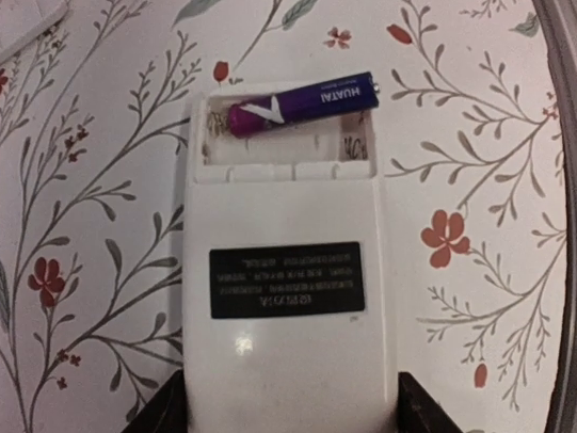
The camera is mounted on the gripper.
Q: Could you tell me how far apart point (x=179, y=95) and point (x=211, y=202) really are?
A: 4.6 cm
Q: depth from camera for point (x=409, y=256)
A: 10.9 cm
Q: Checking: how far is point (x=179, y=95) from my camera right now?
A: 11.4 cm
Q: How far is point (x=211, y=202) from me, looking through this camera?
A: 9.2 cm
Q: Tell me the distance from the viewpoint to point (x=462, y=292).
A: 10.8 cm
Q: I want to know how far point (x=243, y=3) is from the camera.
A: 12.3 cm
